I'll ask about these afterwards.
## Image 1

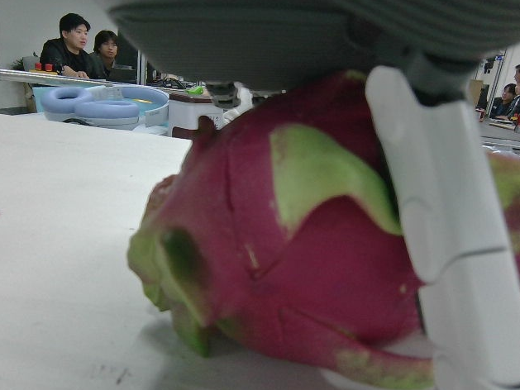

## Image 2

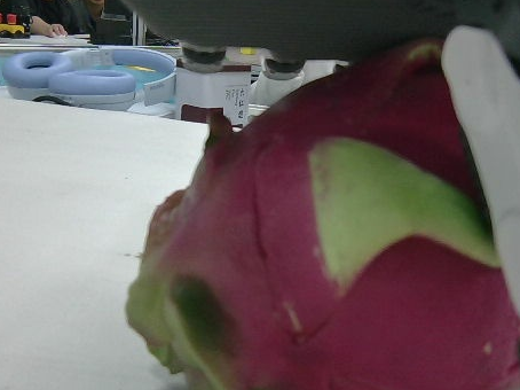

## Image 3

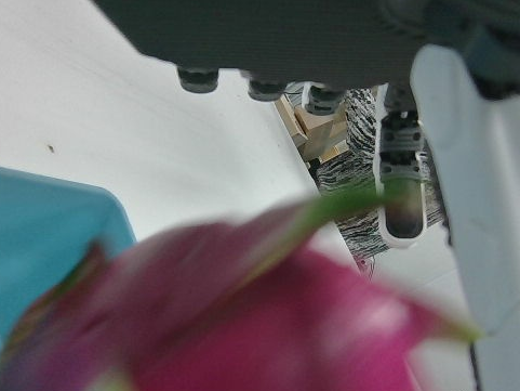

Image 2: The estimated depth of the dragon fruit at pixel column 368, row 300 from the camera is 9.5 cm.
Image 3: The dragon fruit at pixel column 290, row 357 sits 11.1 cm from the camera.
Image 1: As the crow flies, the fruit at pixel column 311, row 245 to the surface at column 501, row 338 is 4.1 cm.
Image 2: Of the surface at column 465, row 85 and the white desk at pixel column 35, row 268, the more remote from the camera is the white desk at pixel column 35, row 268.
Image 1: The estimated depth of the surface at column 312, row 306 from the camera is 10.0 cm.
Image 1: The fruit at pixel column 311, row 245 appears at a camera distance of 9.2 cm.
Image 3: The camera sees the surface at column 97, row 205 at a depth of 26.4 cm.
